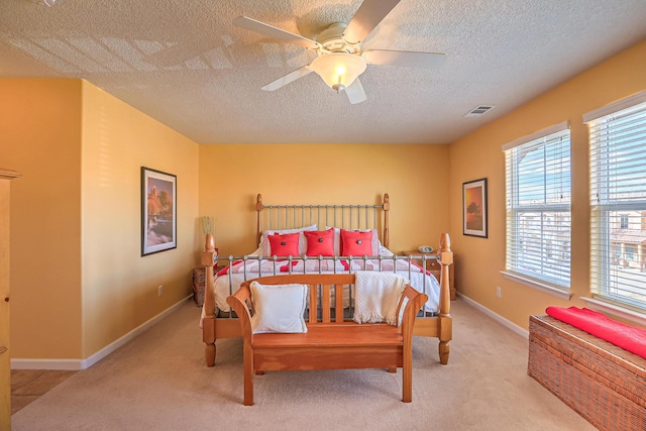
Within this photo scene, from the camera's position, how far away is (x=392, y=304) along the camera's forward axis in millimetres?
2338

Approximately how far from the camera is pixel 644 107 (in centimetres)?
201

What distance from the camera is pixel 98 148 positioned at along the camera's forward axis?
272 centimetres

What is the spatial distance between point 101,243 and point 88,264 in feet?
0.75

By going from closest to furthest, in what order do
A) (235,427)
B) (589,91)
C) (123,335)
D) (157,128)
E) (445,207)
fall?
(235,427)
(589,91)
(123,335)
(157,128)
(445,207)

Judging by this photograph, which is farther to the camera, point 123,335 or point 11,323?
point 123,335

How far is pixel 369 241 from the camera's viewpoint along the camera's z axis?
4.07 metres

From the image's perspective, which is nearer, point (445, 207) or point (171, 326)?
point (171, 326)

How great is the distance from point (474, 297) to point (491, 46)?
10.8ft

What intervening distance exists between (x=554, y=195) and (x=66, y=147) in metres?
4.47

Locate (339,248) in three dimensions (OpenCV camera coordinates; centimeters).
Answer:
(25, 49, 430)

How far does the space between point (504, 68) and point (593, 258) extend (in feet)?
5.61

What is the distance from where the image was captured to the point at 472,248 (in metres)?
4.23

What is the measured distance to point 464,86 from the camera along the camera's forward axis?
2.68 m

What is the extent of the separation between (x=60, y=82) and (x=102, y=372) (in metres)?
2.53

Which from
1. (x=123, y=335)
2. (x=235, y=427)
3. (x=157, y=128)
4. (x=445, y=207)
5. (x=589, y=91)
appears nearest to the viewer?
(x=235, y=427)

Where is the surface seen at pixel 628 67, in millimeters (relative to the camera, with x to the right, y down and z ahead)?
(2187, -1063, 2094)

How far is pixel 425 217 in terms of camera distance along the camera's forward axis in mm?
4922

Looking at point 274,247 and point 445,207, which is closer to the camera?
point 274,247

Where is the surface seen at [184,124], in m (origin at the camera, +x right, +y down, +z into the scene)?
(-1.81, -1.18, 3.80)

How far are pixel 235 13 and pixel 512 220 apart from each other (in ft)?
11.3

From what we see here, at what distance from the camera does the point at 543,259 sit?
115 inches

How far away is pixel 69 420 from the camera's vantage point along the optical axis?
6.28 ft
